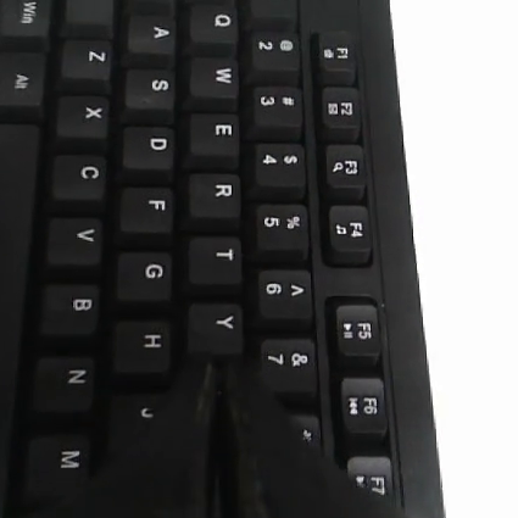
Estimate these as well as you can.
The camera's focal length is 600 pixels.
**Question:** is the keyboard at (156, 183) left of the jaws
**Answer:** Yes.

**Question:** The keyboard: how far above or below the gripper axis, as the wrist camera sees it in centimeters? Just the number. Use signs: + is down.
**Answer:** -3.6

**Question:** How far ahead along the tool axis is the keyboard from the TCP in centimeters? Just the number.
**Answer:** 7.0

